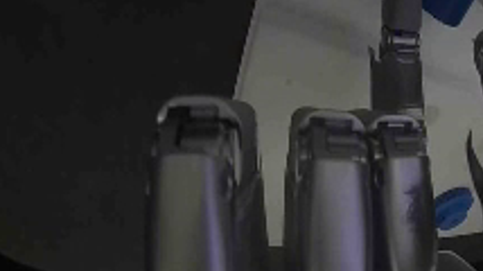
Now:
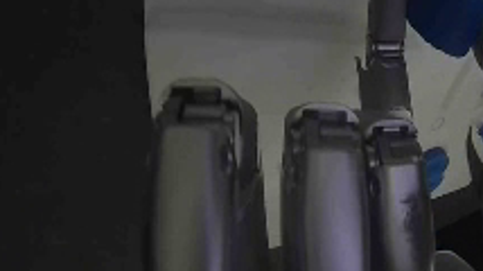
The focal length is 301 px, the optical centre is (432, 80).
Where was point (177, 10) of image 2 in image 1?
[287, 11]
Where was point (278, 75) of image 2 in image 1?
[361, 90]
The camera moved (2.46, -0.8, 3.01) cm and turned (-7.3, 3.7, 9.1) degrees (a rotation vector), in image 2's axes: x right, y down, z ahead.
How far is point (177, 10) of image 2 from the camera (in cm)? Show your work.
In image 1: (287, 11)
Lens distortion: too large to triangulate
Estimated depth ≈ 10.3 cm
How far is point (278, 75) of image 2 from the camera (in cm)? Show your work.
In image 1: (361, 90)
Lens distortion: too large to triangulate
Estimated depth ≈ 14.2 cm
